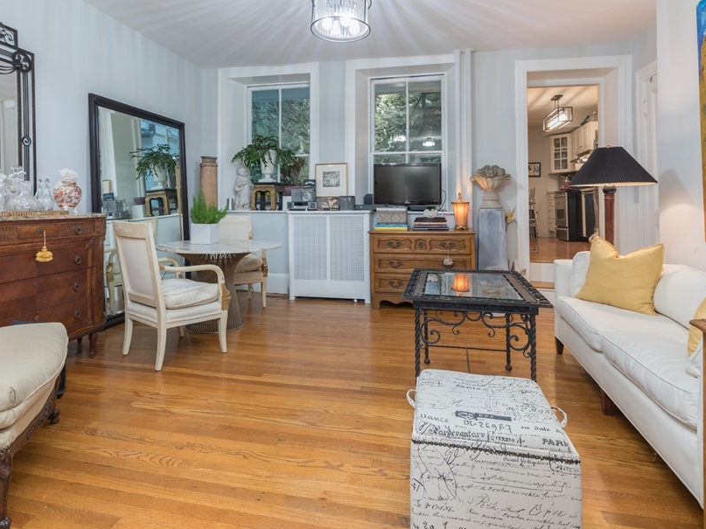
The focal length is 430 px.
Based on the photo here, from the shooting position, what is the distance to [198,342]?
3.34 m

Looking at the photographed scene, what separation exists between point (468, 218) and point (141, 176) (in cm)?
339

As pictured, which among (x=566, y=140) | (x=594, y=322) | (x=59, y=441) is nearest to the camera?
(x=59, y=441)

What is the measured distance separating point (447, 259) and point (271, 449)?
293cm

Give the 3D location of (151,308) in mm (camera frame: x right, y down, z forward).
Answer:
(-1381, 298, 2898)

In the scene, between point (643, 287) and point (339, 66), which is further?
point (339, 66)

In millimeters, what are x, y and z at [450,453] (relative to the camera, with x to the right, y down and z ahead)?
(260, 504, 1162)

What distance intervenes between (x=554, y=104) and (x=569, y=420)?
309 inches

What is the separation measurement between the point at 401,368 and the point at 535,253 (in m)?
5.93

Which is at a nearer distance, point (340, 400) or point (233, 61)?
point (340, 400)

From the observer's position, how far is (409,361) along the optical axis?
9.53 feet

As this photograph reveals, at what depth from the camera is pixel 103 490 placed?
60.7 inches

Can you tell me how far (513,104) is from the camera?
4680mm

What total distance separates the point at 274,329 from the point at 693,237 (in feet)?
10.2

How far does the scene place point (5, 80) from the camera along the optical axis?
280cm

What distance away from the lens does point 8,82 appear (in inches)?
111

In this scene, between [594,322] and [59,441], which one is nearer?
[59,441]

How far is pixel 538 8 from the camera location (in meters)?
3.66

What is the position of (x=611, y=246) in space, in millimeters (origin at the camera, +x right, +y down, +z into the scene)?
(1611, -117, 2727)

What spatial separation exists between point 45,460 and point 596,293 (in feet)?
9.65

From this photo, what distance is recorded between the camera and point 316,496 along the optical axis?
5.00 ft

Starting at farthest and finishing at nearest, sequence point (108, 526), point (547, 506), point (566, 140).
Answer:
point (566, 140)
point (108, 526)
point (547, 506)

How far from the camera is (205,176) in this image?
5.00 meters
